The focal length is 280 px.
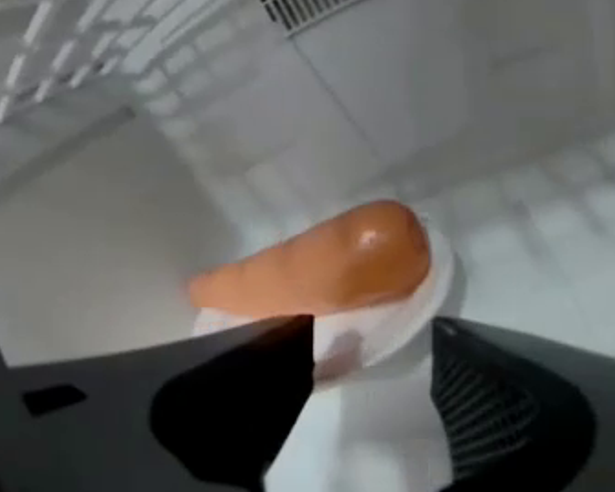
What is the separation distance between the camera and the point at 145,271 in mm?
187

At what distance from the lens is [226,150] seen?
226 millimetres

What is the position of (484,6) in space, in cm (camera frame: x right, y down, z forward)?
(10.0, -13.8, 10.0)

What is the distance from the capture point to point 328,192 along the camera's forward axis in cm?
22.4

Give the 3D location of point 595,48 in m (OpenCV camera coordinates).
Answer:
(0.181, -0.117, 0.084)

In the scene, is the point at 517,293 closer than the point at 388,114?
Yes

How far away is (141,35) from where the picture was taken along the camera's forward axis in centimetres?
16.3

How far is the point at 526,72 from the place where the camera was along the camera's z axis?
11.5 cm

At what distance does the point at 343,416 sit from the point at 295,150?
6.89 inches

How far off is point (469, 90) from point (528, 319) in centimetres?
14.1

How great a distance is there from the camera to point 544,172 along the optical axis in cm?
13.2

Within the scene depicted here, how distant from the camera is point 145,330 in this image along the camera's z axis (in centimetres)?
17.7

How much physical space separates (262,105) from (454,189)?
0.155 meters

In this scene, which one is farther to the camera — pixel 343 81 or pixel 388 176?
pixel 388 176

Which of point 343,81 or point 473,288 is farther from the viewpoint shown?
point 343,81

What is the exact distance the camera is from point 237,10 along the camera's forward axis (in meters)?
0.143

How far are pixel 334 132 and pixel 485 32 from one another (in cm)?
12.5
